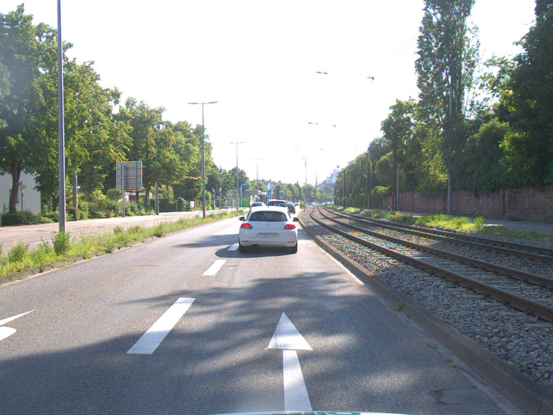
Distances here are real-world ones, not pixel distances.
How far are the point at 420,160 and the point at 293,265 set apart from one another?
4855 centimetres

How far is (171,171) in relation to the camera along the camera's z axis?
245ft

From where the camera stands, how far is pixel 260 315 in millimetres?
7201

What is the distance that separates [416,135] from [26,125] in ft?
126

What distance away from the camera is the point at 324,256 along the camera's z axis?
1493 centimetres

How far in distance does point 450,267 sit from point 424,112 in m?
39.9

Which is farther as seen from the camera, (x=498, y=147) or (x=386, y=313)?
(x=498, y=147)

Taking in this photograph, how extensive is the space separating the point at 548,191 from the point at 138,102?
59.2 meters

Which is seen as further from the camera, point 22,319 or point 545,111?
point 545,111

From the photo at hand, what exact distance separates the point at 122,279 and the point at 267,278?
8.97ft

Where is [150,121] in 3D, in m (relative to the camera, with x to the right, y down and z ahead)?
(-16.79, -10.83, 74.48)

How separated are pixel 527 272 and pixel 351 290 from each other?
3547mm

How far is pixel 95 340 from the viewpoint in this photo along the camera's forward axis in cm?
597

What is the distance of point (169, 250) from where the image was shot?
16.8 metres

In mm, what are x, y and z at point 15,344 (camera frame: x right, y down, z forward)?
(-2682, 1340, 5786)

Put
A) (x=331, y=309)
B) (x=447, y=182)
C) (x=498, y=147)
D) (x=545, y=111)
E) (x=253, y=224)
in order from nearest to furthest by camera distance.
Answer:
(x=331, y=309), (x=253, y=224), (x=545, y=111), (x=498, y=147), (x=447, y=182)

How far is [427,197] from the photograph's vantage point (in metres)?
58.3

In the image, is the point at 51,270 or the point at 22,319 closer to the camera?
the point at 22,319

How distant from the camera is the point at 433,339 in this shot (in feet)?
19.8

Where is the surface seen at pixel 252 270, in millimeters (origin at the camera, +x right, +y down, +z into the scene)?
(-504, 1287, 11914)

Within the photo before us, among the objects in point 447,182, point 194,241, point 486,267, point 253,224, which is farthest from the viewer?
point 447,182

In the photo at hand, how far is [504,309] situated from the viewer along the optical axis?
272 inches

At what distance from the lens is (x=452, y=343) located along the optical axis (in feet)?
19.3
